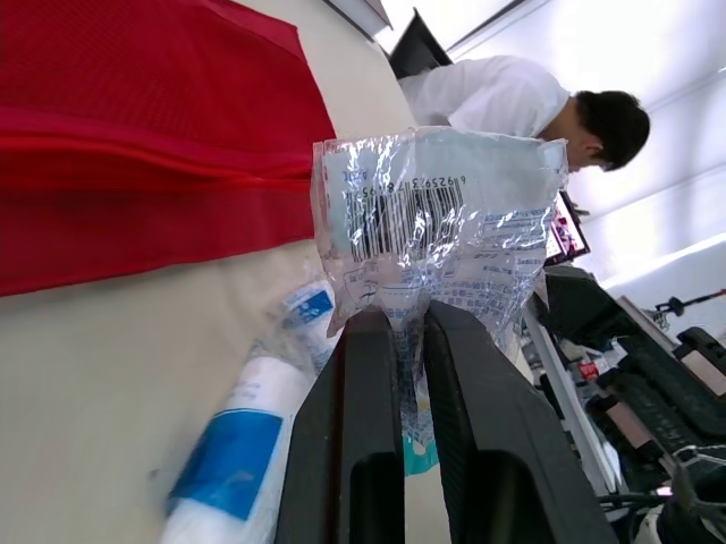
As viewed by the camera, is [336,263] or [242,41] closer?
[336,263]

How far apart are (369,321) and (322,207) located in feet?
0.098

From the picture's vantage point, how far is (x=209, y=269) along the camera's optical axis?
20.5 centimetres

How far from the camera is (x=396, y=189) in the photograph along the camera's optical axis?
0.334 ft

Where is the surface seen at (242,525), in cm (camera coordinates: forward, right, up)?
(14.3, -4.0, -8.3)

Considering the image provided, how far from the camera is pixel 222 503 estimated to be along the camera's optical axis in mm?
142

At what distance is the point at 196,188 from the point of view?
20.7 centimetres

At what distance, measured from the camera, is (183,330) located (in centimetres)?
17.9

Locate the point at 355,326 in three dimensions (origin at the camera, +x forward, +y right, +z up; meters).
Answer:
(0.088, -0.002, -0.011)

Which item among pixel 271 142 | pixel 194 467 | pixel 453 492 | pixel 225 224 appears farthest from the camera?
pixel 271 142

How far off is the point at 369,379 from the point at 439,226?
44 mm

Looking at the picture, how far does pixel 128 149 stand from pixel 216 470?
0.413ft

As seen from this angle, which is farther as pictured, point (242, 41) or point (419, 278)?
point (242, 41)

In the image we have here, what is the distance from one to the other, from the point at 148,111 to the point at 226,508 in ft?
0.530

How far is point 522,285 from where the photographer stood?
11.1 cm

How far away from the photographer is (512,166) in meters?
0.108

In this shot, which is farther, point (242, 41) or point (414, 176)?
point (242, 41)

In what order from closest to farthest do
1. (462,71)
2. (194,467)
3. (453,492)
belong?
(453,492) < (194,467) < (462,71)

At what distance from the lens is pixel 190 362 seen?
0.176m

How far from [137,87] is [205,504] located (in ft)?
0.559

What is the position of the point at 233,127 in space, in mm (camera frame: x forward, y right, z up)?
(247, -73, 79)

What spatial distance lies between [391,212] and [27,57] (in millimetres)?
147

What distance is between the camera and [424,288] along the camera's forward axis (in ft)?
0.333
